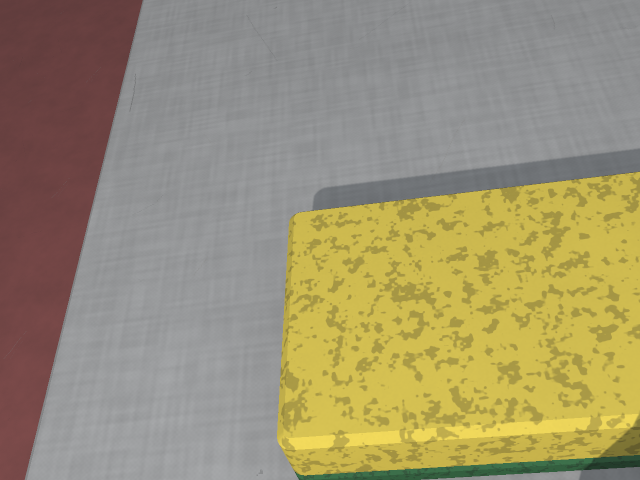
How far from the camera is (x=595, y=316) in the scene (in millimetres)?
169

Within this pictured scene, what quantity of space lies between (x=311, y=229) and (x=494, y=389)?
0.068 m

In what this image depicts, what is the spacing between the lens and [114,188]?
0.268 m

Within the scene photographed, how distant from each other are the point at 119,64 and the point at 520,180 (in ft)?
5.332

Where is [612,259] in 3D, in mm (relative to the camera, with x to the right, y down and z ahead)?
(71, 5, 178)

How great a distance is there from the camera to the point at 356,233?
0.199 m

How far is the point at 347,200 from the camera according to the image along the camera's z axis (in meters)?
0.241

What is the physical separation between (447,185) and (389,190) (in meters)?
0.019

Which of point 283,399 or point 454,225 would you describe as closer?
point 283,399

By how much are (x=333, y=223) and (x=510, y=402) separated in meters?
0.070

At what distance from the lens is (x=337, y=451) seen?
0.165 meters

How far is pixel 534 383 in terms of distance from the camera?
0.161m

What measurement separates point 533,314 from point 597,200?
0.130 feet

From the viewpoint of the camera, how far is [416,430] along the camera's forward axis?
160 mm

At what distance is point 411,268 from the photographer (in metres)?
0.188

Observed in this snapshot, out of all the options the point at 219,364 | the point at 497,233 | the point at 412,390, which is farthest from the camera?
the point at 219,364

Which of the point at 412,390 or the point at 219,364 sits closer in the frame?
the point at 412,390

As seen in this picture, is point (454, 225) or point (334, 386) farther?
point (454, 225)

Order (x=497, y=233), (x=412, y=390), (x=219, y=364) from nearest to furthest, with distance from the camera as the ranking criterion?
(x=412, y=390) < (x=497, y=233) < (x=219, y=364)

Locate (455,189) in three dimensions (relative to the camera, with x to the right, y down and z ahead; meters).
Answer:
(0.044, -0.016, 0.235)

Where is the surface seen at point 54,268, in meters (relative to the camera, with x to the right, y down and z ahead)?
(-0.485, 0.052, 1.329)

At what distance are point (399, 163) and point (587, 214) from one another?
0.076 metres

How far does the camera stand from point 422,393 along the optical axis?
16.5 centimetres
